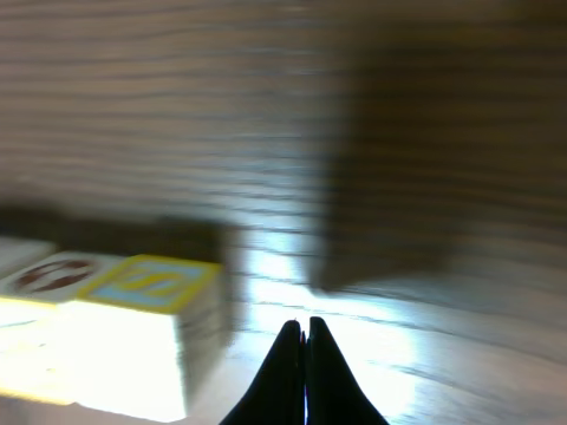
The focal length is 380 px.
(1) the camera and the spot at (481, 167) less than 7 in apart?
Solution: yes
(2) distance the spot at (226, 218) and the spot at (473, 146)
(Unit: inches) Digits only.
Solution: 2.6
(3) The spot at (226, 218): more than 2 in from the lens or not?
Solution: yes
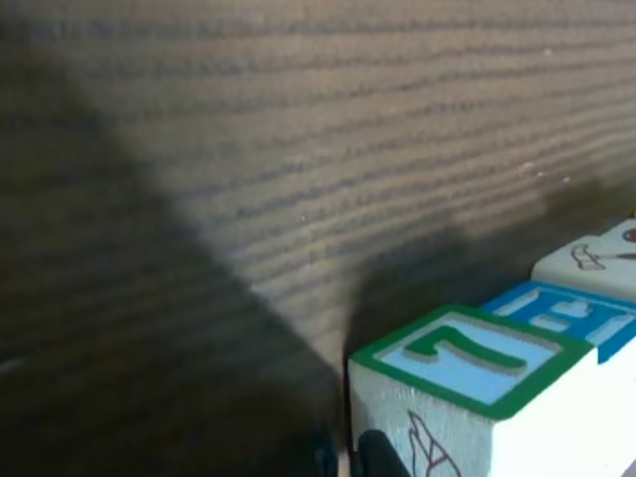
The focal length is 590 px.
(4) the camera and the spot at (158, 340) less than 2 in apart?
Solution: no
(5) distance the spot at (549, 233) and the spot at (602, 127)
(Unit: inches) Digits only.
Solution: 1.3
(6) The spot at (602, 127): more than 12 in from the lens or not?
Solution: no
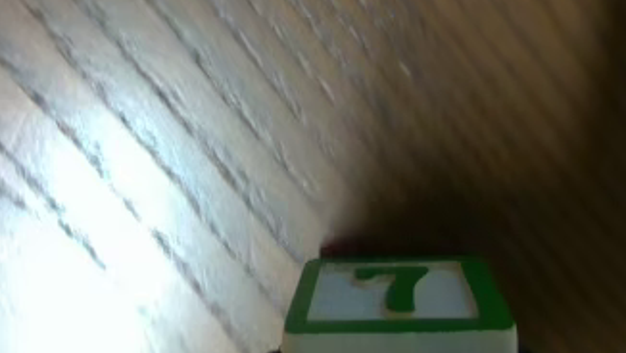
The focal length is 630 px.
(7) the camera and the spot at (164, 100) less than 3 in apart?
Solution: no
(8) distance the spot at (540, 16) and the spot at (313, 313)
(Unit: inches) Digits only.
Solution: 2.3
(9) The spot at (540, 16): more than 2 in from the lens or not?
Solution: yes
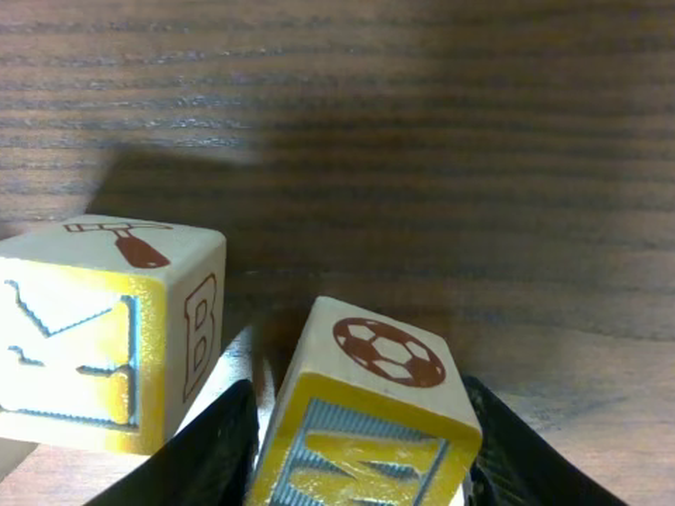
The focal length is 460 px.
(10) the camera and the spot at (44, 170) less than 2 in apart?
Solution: no
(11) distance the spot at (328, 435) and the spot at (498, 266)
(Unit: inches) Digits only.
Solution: 1.9
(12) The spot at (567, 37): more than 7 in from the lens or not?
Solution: no
